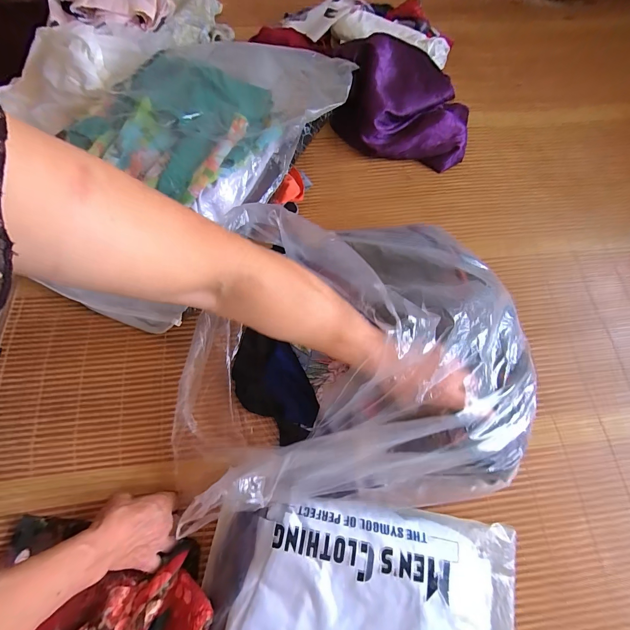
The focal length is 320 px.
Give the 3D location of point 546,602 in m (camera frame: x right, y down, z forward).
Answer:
(0.288, 0.358, 0.398)

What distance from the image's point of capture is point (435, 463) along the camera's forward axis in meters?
0.353

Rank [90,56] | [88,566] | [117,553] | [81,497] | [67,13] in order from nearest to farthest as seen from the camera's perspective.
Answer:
[88,566], [117,553], [81,497], [90,56], [67,13]

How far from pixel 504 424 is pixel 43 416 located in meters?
0.598

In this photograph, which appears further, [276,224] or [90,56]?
[90,56]

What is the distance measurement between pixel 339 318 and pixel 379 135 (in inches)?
18.88

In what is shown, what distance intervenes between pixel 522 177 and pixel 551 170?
0.071 meters

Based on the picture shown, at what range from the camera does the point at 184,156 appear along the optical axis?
1.517 feet

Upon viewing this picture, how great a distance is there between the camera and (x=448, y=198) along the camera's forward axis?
61.1cm

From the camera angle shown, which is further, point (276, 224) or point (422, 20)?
point (422, 20)

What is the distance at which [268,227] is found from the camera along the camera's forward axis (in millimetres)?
375

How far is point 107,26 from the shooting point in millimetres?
609

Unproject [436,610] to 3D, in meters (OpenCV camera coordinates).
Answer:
(0.131, 0.321, 0.347)

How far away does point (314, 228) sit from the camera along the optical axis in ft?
1.138

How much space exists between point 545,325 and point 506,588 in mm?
375

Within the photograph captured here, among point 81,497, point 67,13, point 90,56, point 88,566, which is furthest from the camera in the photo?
point 67,13

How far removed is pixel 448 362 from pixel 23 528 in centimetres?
53.9

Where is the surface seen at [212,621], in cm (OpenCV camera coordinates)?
(-11.4, 33.9, 35.4)

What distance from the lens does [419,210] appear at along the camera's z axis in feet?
1.958

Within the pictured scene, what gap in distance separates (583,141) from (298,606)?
3.126 ft

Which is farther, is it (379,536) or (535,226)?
(535,226)

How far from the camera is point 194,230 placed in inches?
8.56

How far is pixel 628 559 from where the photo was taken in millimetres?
412
